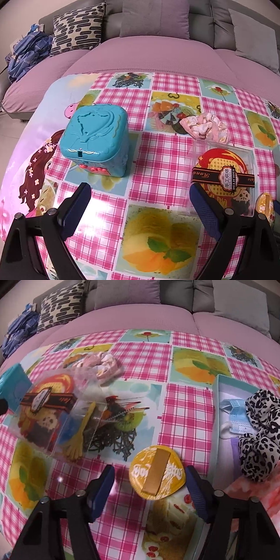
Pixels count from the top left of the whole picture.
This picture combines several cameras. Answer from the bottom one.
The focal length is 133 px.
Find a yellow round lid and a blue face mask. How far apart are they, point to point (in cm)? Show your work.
Yellow round lid: pixel (156, 475), depth ≈ 10.9 cm
Blue face mask: pixel (235, 418), depth ≈ 13.5 cm
Gap in the image plane ≈ 11.2 cm
Depth gap = 13.5 - 10.9 = 2.6 cm
Distance = √(gap in the image plane² + depth gap²) = √(11.2² + 2.6²) = 11.5 cm
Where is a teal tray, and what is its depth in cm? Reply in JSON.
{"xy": [216, 418], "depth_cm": 12.8}
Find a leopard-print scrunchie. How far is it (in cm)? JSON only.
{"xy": [261, 435], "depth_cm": 8.9}
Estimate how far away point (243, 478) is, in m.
0.09
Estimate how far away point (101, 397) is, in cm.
17.5
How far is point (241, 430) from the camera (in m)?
0.13
